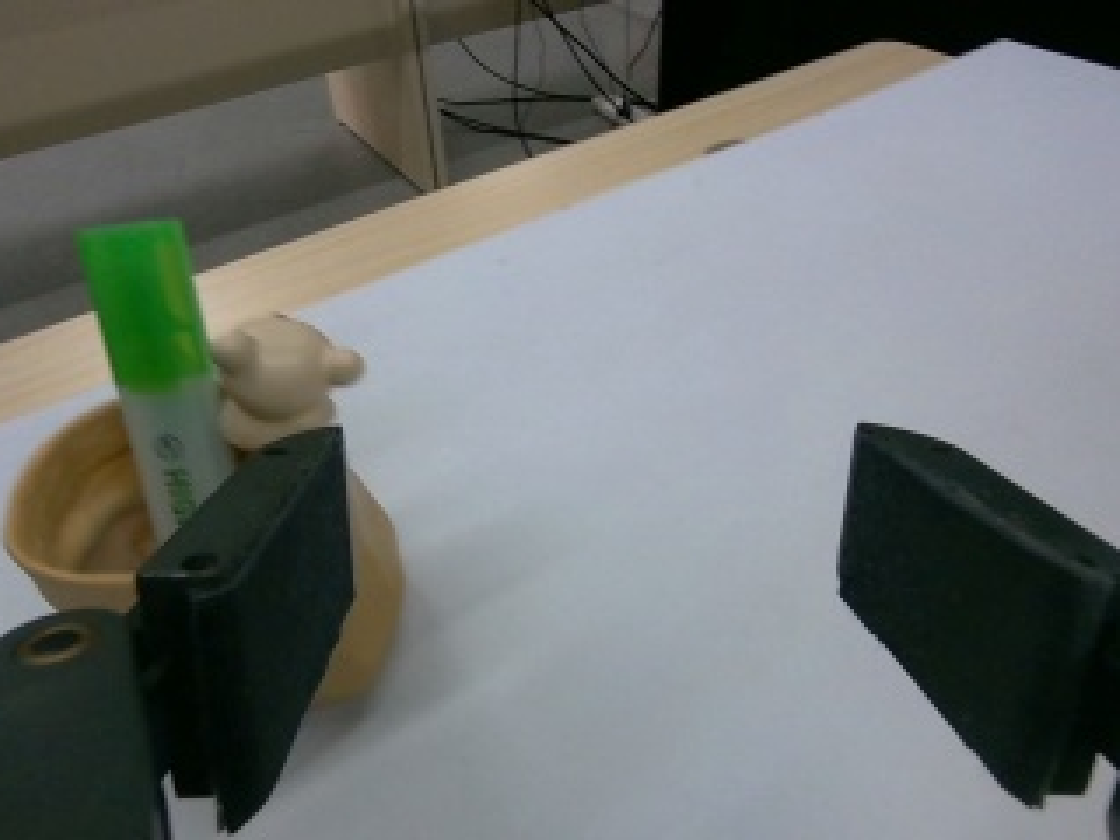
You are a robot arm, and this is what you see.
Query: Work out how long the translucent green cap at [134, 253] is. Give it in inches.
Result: 1.5 inches
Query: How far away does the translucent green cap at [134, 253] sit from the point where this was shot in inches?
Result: 6.8 inches
